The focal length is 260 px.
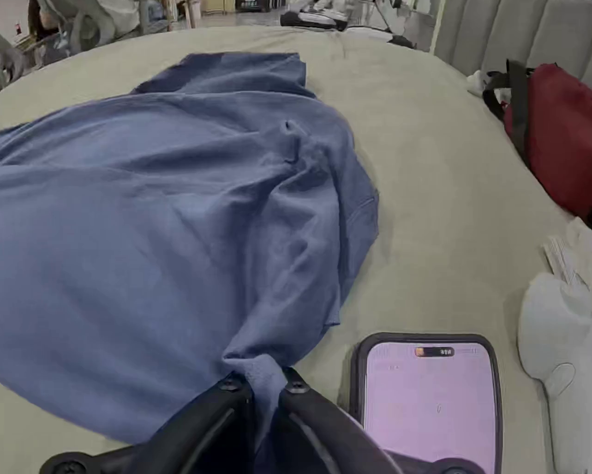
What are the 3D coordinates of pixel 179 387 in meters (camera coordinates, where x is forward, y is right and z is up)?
(0.091, -0.048, -0.063)

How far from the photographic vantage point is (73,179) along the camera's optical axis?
0.500 feet

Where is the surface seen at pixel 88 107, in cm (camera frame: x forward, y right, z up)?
(21.3, -22.9, 15.4)

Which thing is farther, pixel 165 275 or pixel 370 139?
pixel 370 139

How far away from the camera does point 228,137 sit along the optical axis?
0.597 feet

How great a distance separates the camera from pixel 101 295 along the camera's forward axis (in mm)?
107

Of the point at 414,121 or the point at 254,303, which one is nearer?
the point at 254,303

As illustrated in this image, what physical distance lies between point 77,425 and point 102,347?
4.5 cm

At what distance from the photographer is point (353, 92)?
0.310 m

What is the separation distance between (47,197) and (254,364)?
19.9 centimetres

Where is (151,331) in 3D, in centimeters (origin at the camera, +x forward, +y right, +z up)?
(10.2, -6.5, -4.3)

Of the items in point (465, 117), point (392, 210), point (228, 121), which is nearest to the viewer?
point (392, 210)

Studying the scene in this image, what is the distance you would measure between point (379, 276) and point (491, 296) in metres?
0.084

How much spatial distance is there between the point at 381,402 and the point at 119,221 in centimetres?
16.7

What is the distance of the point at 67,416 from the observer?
73 millimetres

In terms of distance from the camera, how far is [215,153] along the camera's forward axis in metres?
0.175

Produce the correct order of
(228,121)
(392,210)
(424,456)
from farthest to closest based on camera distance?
(228,121) > (392,210) > (424,456)

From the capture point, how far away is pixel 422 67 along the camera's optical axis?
1.703 feet

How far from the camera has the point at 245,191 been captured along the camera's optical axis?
0.146 metres

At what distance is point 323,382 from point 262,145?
0.505 feet

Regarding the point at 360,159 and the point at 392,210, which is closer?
the point at 392,210

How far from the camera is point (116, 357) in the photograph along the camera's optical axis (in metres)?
0.093

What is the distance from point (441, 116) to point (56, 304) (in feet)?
1.456
